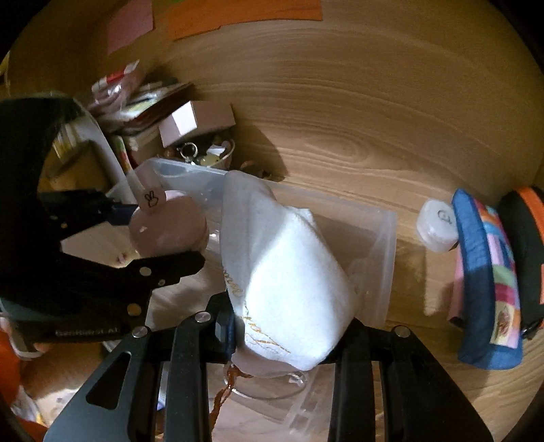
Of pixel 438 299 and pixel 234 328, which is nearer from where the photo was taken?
pixel 234 328

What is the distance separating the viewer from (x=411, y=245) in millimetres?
204

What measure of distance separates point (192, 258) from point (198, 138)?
0.568 ft

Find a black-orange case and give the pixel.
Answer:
(526,248)

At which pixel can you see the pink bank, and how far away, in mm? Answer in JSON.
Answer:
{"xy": [170, 227], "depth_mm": 125}

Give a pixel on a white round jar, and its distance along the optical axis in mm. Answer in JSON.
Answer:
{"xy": [437, 226], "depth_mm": 185}

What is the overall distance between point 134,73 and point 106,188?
18.0cm

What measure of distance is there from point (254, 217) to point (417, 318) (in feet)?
0.596

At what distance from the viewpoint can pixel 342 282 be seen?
7.3 centimetres

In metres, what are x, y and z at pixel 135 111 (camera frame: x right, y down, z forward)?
(-0.156, -0.135, 0.182)

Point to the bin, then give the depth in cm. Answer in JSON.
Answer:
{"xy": [384, 258], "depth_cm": 11.2}

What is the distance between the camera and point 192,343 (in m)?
0.062

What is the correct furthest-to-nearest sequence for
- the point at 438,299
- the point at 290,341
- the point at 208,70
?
1. the point at 208,70
2. the point at 438,299
3. the point at 290,341

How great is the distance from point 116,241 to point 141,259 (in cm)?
12.1

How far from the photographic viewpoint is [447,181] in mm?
184

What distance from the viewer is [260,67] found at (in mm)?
192

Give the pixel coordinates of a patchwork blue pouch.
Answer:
[485, 278]

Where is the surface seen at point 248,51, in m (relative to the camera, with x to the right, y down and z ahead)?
(-0.024, -0.203, 0.180)

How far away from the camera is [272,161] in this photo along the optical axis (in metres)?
0.282

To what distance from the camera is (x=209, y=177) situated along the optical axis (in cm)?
18.9

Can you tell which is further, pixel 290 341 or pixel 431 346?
pixel 431 346

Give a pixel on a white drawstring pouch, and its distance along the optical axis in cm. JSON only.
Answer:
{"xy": [288, 268], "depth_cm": 7.4}

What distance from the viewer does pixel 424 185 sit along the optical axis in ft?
0.677
